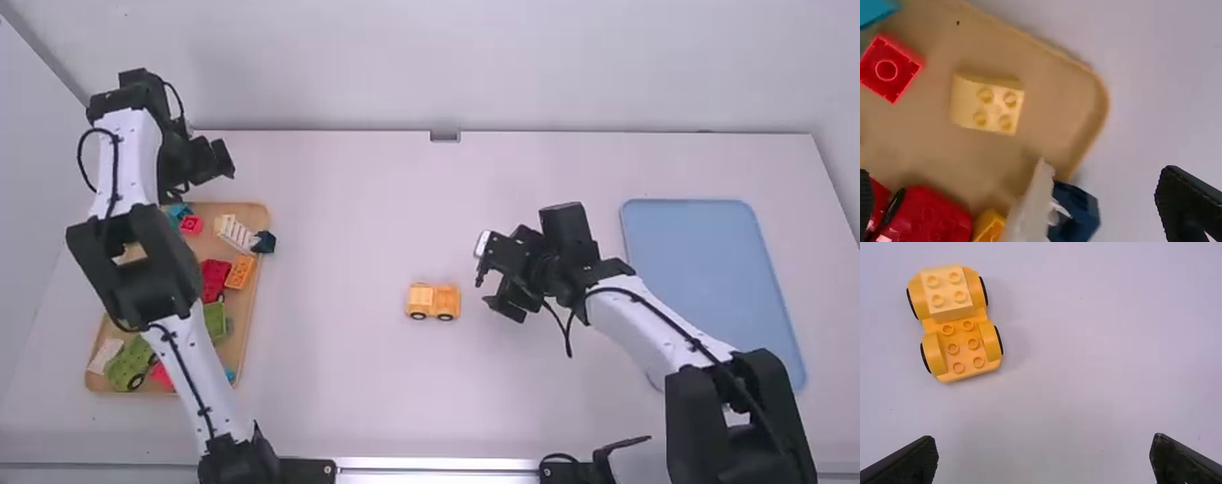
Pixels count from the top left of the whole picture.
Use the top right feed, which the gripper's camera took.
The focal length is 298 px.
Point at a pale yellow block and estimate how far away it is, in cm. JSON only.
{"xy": [987, 105], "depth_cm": 19.8}
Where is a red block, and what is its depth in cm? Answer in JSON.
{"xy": [888, 68], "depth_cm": 18.4}
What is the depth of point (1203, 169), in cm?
25.0
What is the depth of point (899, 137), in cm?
21.9
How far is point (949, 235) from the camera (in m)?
0.215
